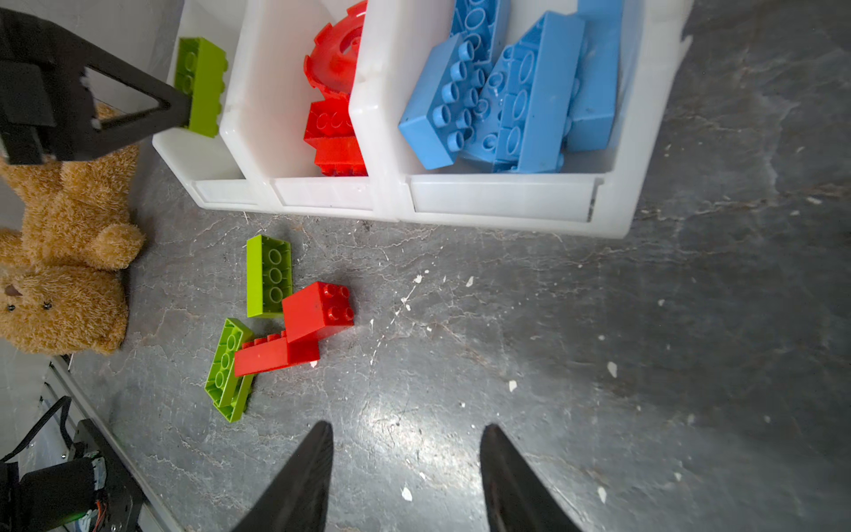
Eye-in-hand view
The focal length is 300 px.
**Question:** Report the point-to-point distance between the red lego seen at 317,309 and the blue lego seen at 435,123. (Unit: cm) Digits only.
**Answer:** 13.5

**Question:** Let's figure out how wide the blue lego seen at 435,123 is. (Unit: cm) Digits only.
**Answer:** 3.4

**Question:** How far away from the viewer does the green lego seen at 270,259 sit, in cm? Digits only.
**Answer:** 26.2

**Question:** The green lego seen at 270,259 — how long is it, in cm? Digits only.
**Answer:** 6.5

